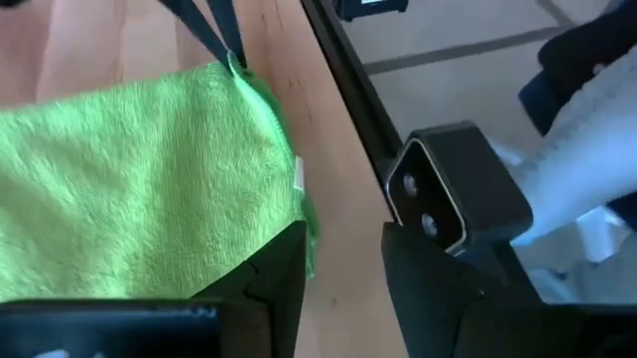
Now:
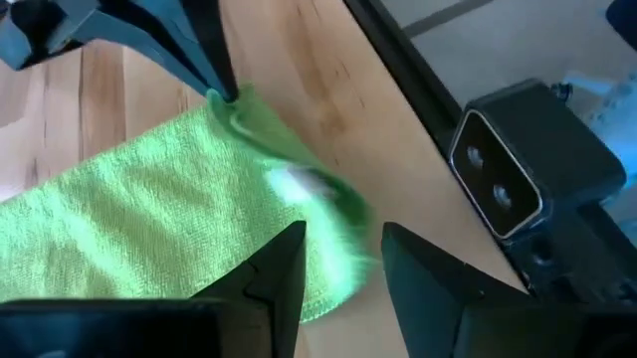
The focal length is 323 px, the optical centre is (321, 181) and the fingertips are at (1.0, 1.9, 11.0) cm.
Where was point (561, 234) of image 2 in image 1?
[478, 266]
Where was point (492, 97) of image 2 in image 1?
[433, 131]
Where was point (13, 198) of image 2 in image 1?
out of view
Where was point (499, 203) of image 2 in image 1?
[425, 230]
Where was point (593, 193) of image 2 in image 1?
[507, 232]
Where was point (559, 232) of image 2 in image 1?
[477, 264]
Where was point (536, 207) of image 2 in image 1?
[460, 237]
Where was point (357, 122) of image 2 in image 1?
[304, 135]
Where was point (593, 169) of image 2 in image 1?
[510, 210]
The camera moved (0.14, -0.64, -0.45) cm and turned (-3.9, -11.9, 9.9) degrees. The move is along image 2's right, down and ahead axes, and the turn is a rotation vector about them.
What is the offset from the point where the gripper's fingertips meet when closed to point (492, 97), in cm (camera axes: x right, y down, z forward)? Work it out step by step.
Match in image 1: (433, 131)
Lens distortion: small
With the camera's turn undone = (433, 131) rotated by (3.9, 11.9, -9.9) degrees = (503, 75)
Parallax in y = 75 − 97 = -22 px
Pixels from centre = 75 − 181 = -106 px
Depth = (focal length × move down − pixels from centre × move ahead) ÷ parallax = (323 × (-0.64) − (-106) × (-0.45)) ÷ (-22) = (-206.72 − 47.7) ÷ (-22) = -254.42 ÷ (-22) = 11.6 cm
Right of the camera = (x − centre x) × depth ÷ focal length = (492 − 321) × 11.6 ÷ 323 = 6.1 cm
Down from the camera = (y − centre y) × depth ÷ focal length = (97 − 181) × 11.6 ÷ 323 = -3.0 cm
From the fingertips = (right, down, depth) − fingertips = (6.1, -3.0, 11.6) − (1.0, 1.9, 11.0) = (5.1, -4.9, 0.6) cm
Between the fingers? no
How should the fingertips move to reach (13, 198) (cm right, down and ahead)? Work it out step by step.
Match in image 1: out of view, so can't triangulate
Depth by eye ≈ 22.3 cm
Right of the camera ≈ -21.5 cm
Down from the camera ≈ 1.2 cm
From the fingertips = (right, down, depth) − fingertips = (-21.5, 1.2, 22.3) − (1.0, 1.9, 11.0) = (-22.5, -0.7, 11.3) cm
Between the fingers? no
